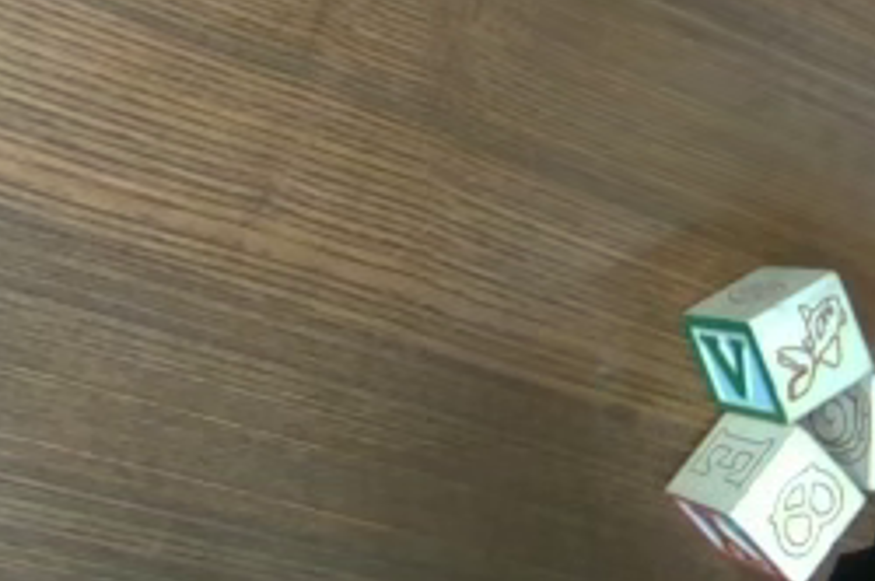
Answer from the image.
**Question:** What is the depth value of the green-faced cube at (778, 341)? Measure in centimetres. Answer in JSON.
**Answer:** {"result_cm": 28.3}

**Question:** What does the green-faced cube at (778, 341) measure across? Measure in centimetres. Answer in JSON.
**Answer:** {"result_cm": 4.0}

